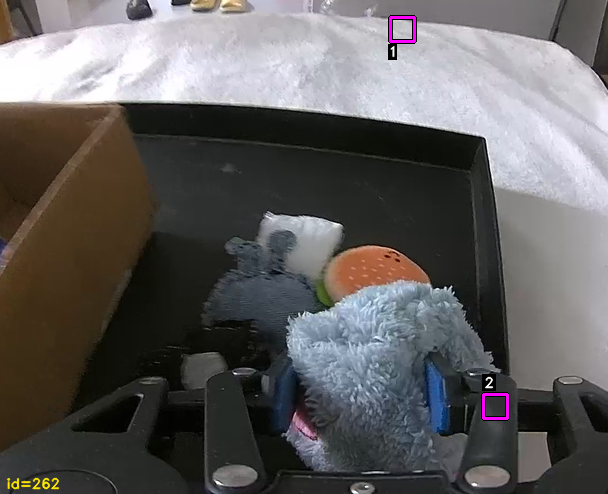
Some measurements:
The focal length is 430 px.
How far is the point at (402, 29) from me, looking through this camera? 49.1 cm.
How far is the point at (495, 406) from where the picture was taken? 7.4 cm.
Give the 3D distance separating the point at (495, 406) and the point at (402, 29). 52.8 cm.
